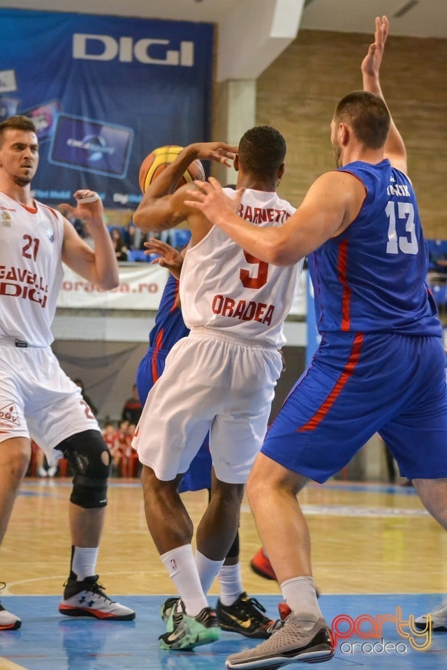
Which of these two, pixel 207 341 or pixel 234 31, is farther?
pixel 234 31

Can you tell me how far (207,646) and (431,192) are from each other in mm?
18613

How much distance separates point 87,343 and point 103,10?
6.86 m

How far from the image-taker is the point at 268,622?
4.65 meters

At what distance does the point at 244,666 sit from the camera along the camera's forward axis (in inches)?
134

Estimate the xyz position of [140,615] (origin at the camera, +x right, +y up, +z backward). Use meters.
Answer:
(-0.42, -1.43, -5.02)

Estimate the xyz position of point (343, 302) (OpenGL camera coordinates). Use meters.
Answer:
(0.47, 0.13, -3.85)

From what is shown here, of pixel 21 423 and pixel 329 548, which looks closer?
pixel 21 423

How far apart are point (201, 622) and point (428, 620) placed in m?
1.13

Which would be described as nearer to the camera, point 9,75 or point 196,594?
point 196,594

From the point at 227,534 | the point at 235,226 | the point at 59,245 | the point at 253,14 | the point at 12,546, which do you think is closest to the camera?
the point at 235,226

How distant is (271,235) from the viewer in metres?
3.56

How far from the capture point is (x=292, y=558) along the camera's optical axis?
357 centimetres

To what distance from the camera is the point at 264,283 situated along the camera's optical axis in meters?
4.31

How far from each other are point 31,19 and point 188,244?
661 inches

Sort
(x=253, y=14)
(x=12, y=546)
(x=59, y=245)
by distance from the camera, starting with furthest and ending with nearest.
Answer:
(x=253, y=14)
(x=12, y=546)
(x=59, y=245)

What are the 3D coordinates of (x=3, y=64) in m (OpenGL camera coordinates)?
(-4.37, 5.38, -19.55)

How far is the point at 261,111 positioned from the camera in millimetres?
21156

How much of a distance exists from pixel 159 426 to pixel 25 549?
418cm

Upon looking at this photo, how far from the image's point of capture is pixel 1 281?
5043 mm

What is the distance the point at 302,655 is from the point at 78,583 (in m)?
2.01

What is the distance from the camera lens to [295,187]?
69.2ft

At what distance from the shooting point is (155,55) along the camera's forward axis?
20328mm
